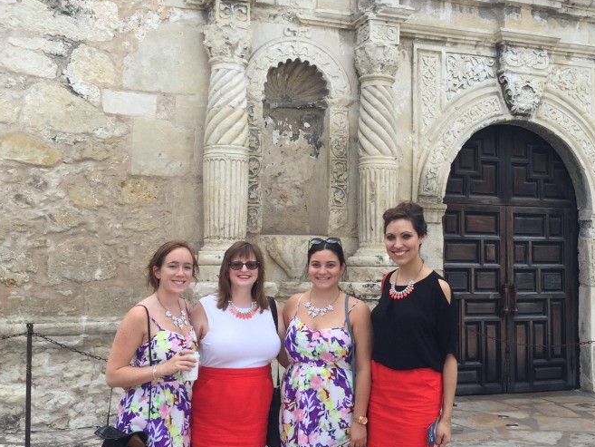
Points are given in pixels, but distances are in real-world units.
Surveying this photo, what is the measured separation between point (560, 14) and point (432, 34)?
150cm

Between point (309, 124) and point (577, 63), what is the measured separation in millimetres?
3066

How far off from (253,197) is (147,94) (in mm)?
1236

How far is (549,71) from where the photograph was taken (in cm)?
750

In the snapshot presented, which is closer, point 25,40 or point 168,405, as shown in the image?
point 168,405

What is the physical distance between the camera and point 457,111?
7.19 metres

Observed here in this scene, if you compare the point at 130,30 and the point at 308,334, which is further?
the point at 130,30

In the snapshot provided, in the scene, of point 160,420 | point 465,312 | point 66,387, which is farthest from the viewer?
point 465,312

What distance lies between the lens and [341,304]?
3.05 meters

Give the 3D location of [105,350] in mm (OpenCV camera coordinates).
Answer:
(-1544, 1023, 6063)

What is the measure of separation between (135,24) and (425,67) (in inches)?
108

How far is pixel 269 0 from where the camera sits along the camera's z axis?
6560mm

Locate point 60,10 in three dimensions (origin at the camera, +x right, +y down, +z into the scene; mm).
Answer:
(-1896, -1707, 6035)

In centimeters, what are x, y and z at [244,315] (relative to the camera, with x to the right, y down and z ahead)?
(-21, 37, 300)

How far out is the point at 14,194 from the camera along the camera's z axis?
588 centimetres

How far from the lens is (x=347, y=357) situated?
3009mm

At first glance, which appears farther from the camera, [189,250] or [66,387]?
[66,387]

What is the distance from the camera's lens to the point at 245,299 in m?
3.04

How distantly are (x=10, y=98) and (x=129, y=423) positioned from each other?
12.6 feet

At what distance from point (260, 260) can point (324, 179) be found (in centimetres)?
378

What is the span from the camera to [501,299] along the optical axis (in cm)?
750

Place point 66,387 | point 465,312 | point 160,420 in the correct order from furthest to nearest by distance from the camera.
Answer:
point 465,312 → point 66,387 → point 160,420

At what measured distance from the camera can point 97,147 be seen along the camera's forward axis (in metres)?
6.08
